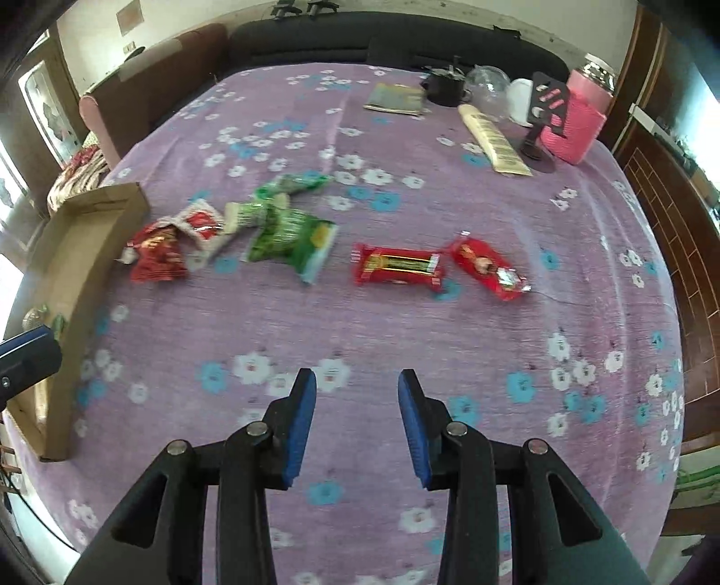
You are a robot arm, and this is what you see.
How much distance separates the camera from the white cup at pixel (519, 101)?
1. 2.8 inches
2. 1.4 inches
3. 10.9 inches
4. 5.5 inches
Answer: 3
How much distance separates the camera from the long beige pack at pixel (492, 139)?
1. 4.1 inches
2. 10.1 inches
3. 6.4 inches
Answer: 2
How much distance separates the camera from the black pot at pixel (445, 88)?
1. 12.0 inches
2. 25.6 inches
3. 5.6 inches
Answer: 1
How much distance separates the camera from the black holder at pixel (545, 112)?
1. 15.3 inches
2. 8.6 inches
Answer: 2
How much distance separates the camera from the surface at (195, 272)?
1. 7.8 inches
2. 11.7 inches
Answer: 1
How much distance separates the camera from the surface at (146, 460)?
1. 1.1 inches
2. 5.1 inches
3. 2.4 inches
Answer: 2
